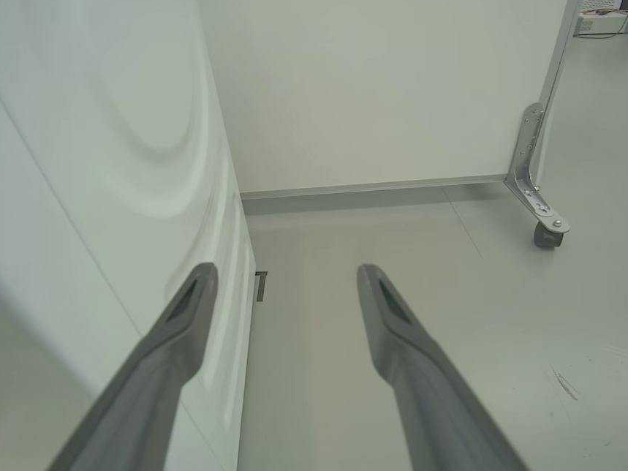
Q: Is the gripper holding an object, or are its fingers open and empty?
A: open and empty
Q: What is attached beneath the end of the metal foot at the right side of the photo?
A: a dark caster wheel
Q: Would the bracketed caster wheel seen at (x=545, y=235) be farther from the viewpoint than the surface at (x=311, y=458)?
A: Yes.
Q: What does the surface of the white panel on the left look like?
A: It is glossy, with smooth, curved, wavy raised shapes.
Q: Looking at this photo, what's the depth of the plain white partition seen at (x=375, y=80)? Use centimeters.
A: 72.2 centimeters.
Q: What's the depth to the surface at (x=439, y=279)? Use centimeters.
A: It's 72.0 centimeters away.
